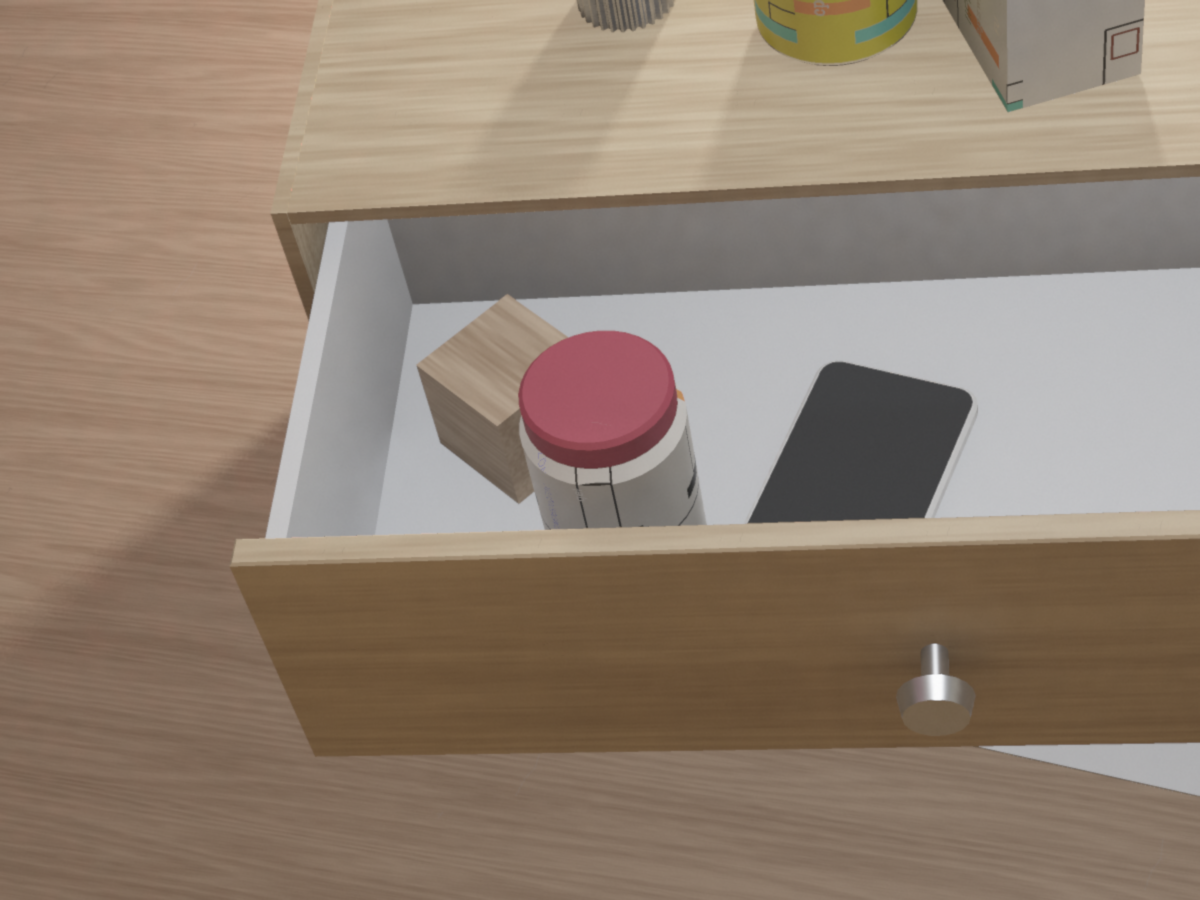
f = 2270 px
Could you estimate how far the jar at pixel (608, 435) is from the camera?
83.7 cm.
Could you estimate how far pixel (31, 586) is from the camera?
117.9 cm.
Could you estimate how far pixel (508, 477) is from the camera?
96.1 cm.
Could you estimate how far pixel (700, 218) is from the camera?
100.0 cm.
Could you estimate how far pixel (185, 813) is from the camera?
107.7 cm.
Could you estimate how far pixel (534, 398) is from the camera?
85.4 cm.
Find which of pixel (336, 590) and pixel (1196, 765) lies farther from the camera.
Pixel (1196, 765).
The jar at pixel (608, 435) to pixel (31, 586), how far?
46.0 cm.
